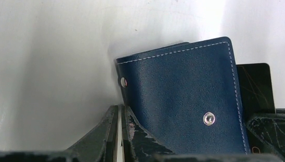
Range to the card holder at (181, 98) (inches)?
5.9 inches.
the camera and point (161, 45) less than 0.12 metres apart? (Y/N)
N.
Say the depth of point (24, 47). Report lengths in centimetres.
12.2 centimetres.
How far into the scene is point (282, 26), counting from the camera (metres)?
0.282 metres.
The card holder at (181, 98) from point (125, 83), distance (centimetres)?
3.8 centimetres.
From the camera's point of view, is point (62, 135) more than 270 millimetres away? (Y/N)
N.
